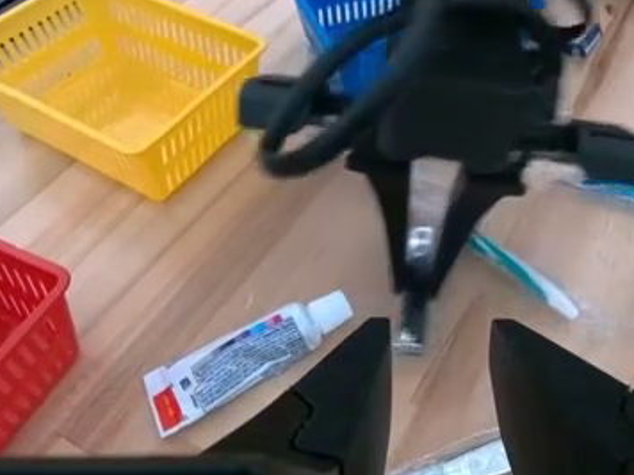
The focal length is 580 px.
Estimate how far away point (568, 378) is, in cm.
7.8
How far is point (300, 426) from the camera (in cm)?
6.6
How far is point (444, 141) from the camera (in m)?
0.205
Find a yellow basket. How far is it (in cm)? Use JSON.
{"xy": [107, 68], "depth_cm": 40.4}
